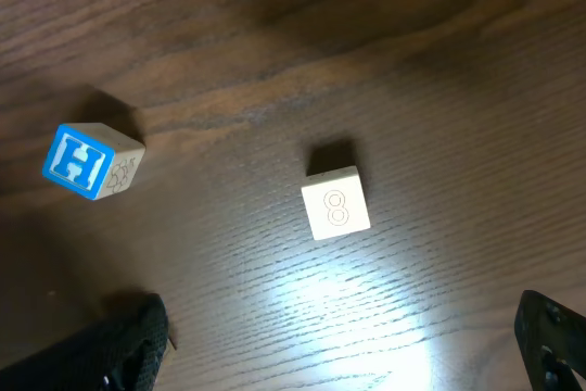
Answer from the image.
For a straight-on approach to the blue block at [91, 162], shift the end effector 12cm to the left and 1cm up.
Only counting the approach direction, the blue block at [91, 162] is forward of the fingertip plane by 9cm.
